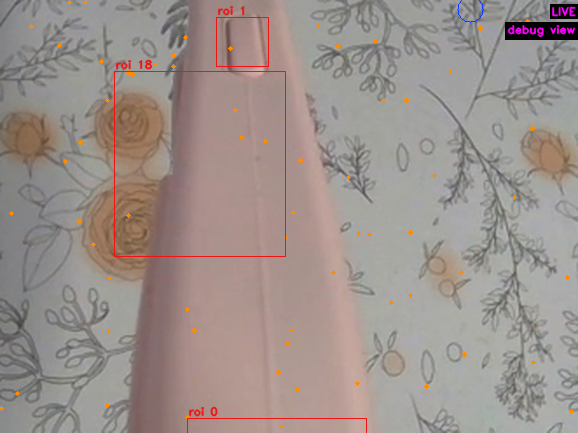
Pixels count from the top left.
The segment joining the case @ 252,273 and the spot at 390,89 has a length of 257 millimeters.
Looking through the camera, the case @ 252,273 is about 58 millimeters away.
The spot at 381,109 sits 302 millimeters from the camera.
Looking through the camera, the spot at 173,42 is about 298 millimeters away.
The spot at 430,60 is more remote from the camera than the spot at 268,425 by 257 millimeters.
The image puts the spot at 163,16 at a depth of 301 millimeters.
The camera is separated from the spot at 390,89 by 305 millimeters.
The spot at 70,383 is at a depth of 254 millimeters.
